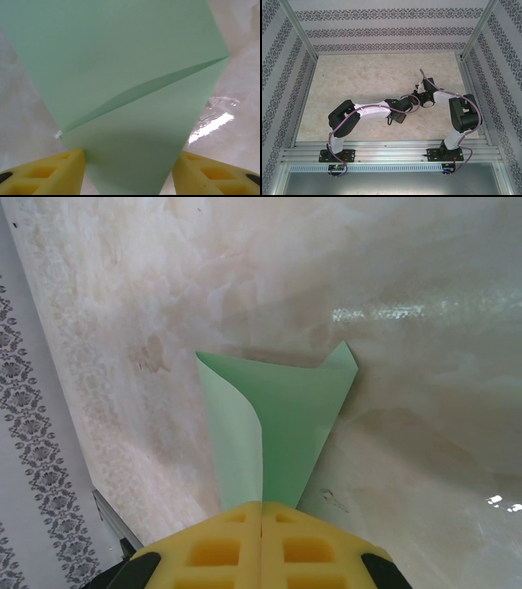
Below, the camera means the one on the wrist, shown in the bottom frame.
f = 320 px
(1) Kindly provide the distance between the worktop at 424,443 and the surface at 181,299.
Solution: Roughly 143 millimetres in a straight line.
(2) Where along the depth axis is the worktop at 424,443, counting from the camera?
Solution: I'd estimate 96 millimetres.
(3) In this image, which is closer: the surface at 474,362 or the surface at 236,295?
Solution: The surface at 474,362 is in front.
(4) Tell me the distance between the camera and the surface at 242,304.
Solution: I'd say 141 millimetres.
